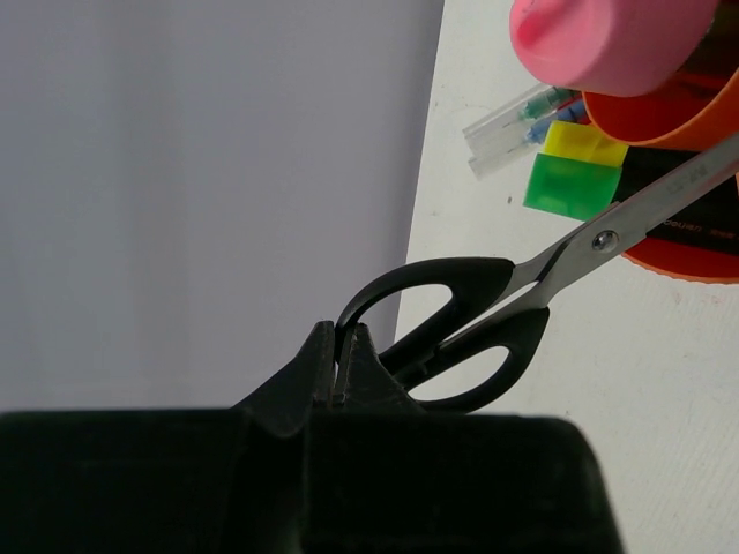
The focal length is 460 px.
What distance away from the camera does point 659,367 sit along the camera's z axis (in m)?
0.27

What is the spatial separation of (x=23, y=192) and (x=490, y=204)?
1.758 ft

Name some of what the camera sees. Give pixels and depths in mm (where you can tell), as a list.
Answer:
- bright orange round plastic bowl (693, 115)
- pink-capped bottle (612, 40): 112 mm

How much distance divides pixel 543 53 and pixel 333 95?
48.6cm

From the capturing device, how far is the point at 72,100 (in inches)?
20.02

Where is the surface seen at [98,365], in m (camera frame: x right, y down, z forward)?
(-0.378, 0.121, 0.648)

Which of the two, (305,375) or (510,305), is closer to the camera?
(305,375)

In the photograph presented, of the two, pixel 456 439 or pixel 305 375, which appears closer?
pixel 456 439

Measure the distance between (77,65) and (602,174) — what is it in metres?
0.56

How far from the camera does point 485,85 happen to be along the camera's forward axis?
0.45 m

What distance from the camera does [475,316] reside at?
0.467 feet

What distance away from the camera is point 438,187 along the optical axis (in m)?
0.55

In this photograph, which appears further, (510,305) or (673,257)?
(673,257)

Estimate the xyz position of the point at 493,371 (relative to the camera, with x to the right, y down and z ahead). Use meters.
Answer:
(0.130, 0.088, 0.444)

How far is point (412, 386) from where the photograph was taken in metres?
0.16

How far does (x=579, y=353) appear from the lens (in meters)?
0.33

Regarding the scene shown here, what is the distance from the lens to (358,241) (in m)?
0.67

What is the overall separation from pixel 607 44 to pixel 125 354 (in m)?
0.69
